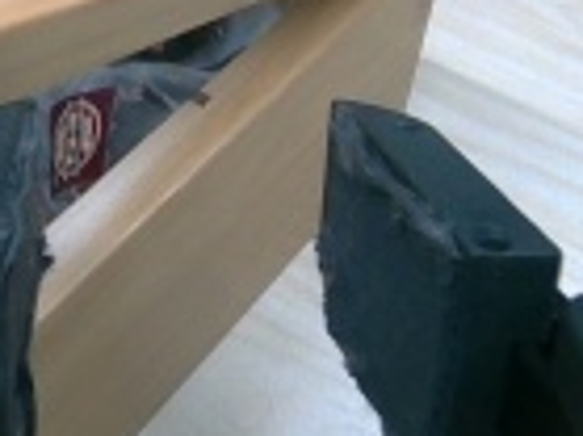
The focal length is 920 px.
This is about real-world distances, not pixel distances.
how far the spot at pixel (341, 52) from the spot at pixel (429, 228)
Tell me briefly.
roughly 12.2 centimetres
Given the spot at pixel (341, 52) and the spot at pixel (429, 228), return the one closer to the camera. Answer in a sentence.
The spot at pixel (429, 228) is nearer.
What distance is the spot at pixel (283, 379) from the camera at? Answer in a sentence.
It's 22.3 centimetres away.
Of the spot at pixel (509, 39) and the spot at pixel (190, 308), which lies nearer to the camera? Answer in a sentence.
The spot at pixel (190, 308) is in front.
What's the distance from my viewpoint to the spot at pixel (195, 215)? Tell me briefly.
About 17.2 centimetres.
